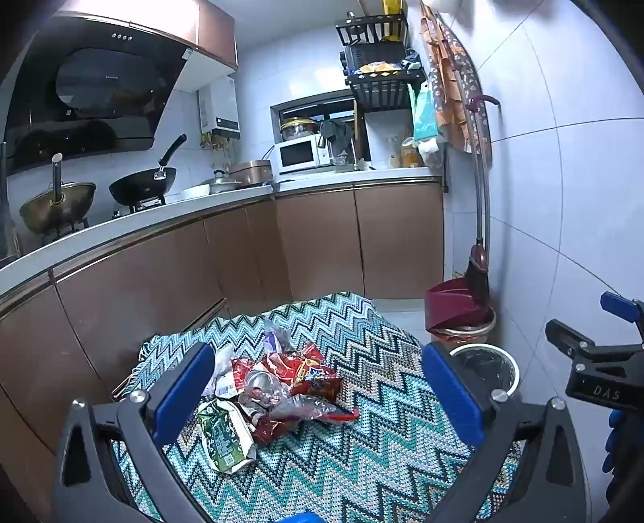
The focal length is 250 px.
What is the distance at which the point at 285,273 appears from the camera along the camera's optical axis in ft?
4.756

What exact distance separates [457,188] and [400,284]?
24.46 inches

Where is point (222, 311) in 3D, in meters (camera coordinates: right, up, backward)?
(-0.366, -0.155, -0.886)

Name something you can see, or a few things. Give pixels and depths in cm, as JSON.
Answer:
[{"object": "zigzag-patterned blanket", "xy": [362, 346], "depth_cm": 45.5}]

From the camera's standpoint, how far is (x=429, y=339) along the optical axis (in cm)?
111.2

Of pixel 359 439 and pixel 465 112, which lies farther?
pixel 465 112

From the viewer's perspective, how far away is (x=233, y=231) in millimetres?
970

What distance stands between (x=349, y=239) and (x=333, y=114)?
1.230 meters

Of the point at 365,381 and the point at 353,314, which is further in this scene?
the point at 353,314

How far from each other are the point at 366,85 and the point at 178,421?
1416 millimetres

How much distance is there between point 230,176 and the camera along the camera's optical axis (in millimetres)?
1598

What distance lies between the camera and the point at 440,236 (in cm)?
117.2

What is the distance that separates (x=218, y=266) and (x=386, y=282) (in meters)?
0.890

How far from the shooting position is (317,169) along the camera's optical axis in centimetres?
171.3

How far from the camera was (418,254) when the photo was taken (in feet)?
4.066

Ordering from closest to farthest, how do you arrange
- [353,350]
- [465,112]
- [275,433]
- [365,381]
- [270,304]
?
[275,433]
[365,381]
[353,350]
[465,112]
[270,304]

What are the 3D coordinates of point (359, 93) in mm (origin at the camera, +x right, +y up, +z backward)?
(232, 1016, -1132)

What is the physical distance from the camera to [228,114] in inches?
58.65
